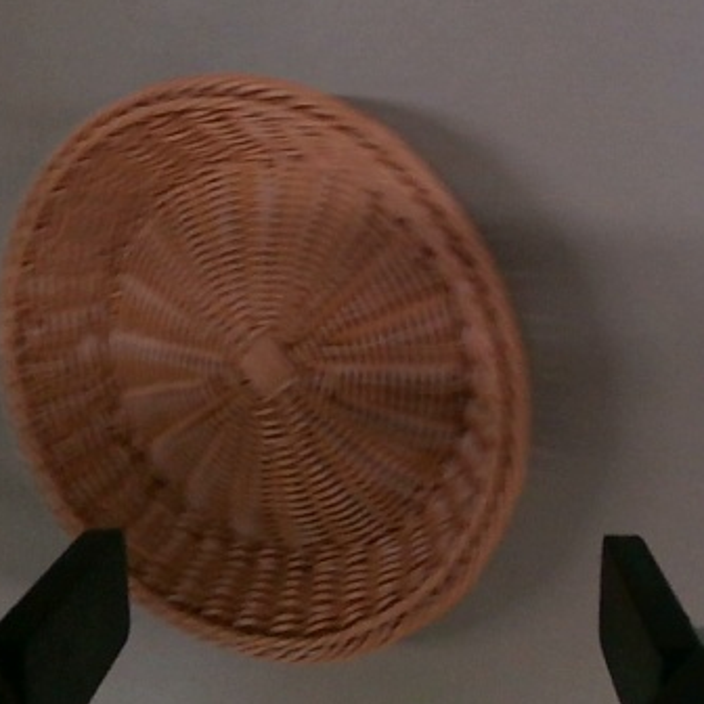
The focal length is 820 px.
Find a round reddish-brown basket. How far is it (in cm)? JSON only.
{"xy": [265, 374], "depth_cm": 43.4}
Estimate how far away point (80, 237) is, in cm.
43.6
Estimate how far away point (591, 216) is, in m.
0.376
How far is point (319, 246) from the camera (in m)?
0.411
